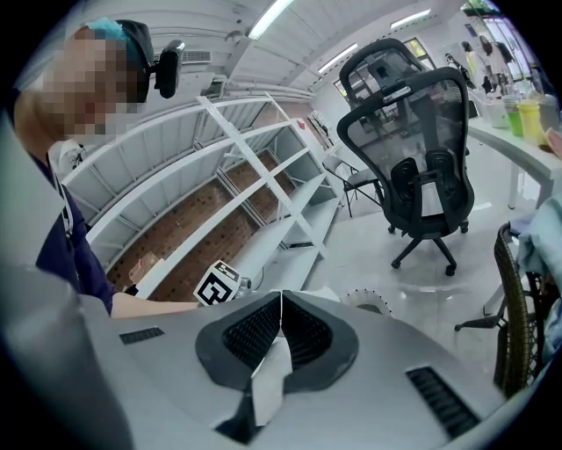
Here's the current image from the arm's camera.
1. The spot at pixel (284, 205) from the spot at pixel (334, 134), distance? Give it in m.
3.68
2. What's the distance between the spot at pixel (277, 243) and the spot at pixel (309, 279)? Give it in m.
0.54
3. From this vantage point, how far off is the spot at pixel (277, 243)? Give it in m.
1.03
4. i need the depth for the spot at pixel (309, 279)
Give it in m.
1.24
5. So how far away from us is the spot at pixel (284, 205) in this picture? Give it in m.
1.14
